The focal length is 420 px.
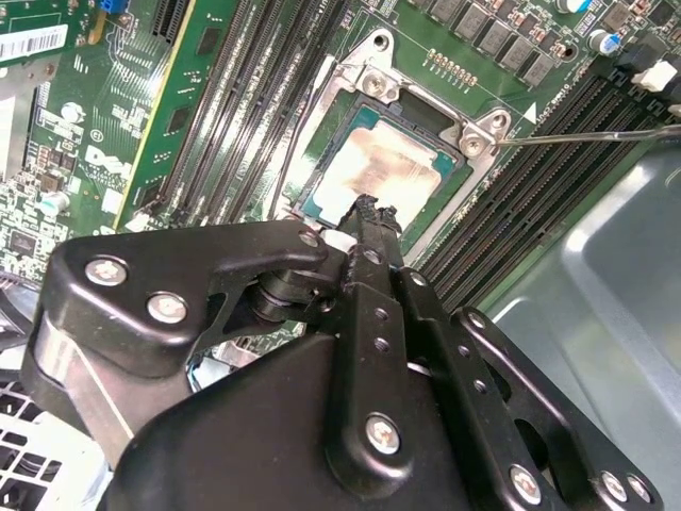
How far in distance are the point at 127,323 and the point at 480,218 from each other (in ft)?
0.52

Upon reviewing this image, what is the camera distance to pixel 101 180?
184mm

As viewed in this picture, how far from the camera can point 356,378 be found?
0.230 ft

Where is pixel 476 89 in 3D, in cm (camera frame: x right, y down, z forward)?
(5.3, -6.2, 16.0)

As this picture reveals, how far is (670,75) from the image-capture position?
0.462 feet

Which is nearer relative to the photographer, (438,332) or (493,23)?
(438,332)

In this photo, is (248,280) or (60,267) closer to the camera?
(60,267)

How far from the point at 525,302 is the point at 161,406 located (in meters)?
0.18

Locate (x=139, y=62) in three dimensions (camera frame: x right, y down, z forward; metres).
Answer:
(-0.074, -0.072, 0.157)

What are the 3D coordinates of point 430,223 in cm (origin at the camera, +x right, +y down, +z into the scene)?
(4.2, -1.4, 19.2)

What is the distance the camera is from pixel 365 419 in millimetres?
63

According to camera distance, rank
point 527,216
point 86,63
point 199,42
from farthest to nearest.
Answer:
1. point 527,216
2. point 86,63
3. point 199,42

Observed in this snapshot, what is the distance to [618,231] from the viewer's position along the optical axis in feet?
0.58

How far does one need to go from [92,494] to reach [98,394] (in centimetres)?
16.4

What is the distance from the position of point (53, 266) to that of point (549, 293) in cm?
19.1

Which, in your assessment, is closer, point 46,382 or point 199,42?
point 46,382

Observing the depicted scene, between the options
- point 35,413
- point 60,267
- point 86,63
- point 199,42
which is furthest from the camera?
point 35,413

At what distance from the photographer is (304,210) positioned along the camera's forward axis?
18.5 cm

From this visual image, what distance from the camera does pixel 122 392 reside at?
0.205 feet

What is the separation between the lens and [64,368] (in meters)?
0.07

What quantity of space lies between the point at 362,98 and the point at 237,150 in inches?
2.16

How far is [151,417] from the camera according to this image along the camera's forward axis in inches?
2.41

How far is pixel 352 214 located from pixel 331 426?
108 mm
